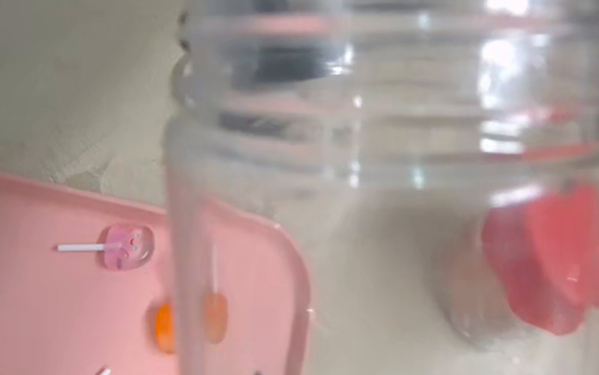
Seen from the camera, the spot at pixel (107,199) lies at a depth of 0.285 m.
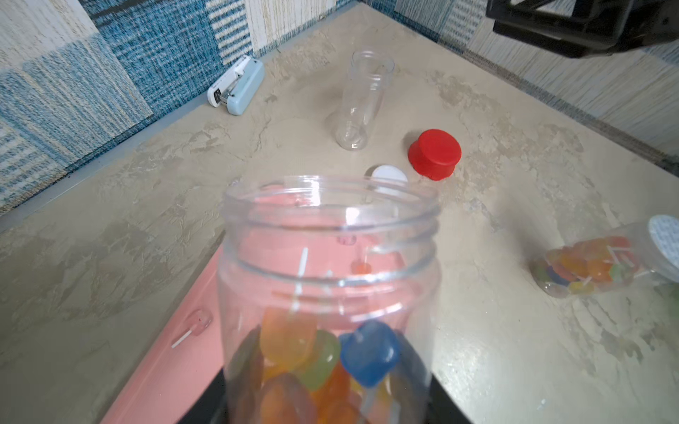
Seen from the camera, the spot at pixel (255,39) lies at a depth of 0.447 m.
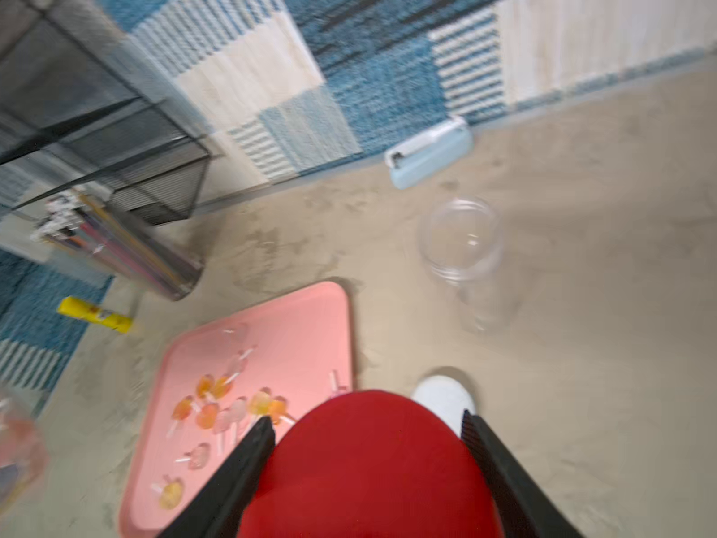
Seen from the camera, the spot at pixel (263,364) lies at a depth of 0.365 m.
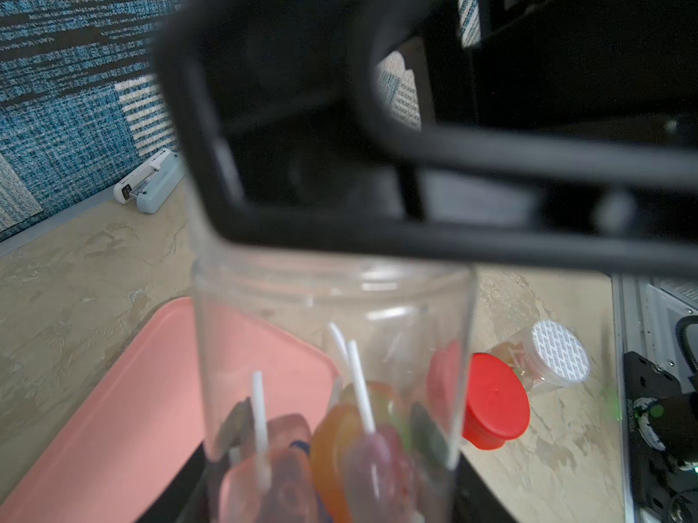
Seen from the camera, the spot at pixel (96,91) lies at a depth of 0.341 m.
